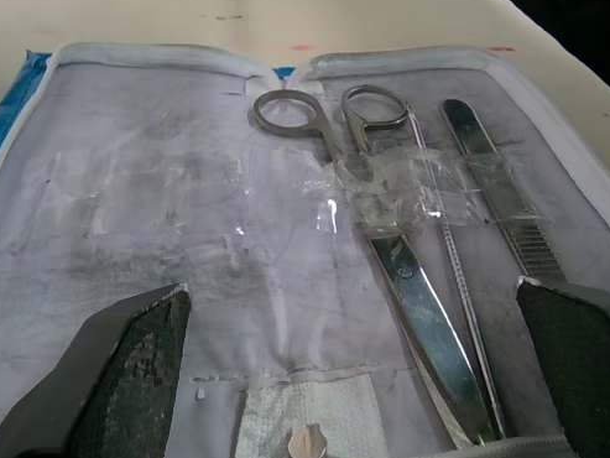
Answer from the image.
Given the spot at pixel column 583, row 259 and the spot at pixel column 137, row 142, the farther one from the lens is the spot at pixel column 137, row 142.
By my estimate, the spot at pixel column 337, row 37 is 22.6 centimetres from the camera.
The distance from the camera to the slim forceps at column 507, row 198 is 13.1 centimetres.
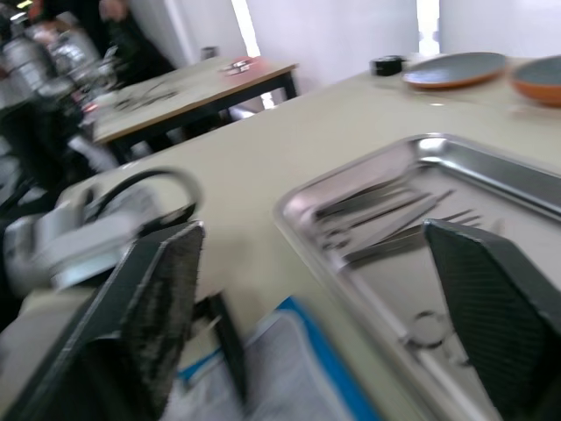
Given the blue pack at column 324, row 374 and the spot at pixel column 483, row 218, the farther one from the lens is the spot at pixel column 483, row 218.
By my estimate, the spot at pixel column 392, row 265 is 25.0 centimetres from the camera.
The distance from the camera to the spot at pixel column 228, row 403 is 19.6 centimetres.
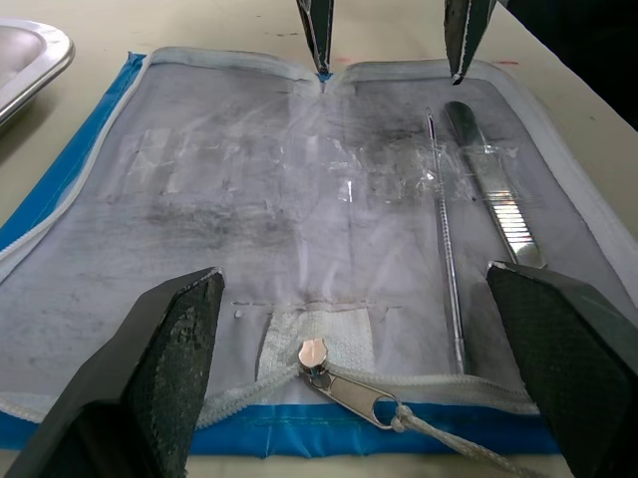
Given the spot at pixel column 297, row 121 and the spot at pixel column 297, row 274, the farther one from the lens is the spot at pixel column 297, row 121.
By my estimate, the thin probe at column 448, row 257 is 10.9 centimetres from the camera.
The distance from the camera to the flat ridged handle at column 495, row 204 is 12.3 centimetres.
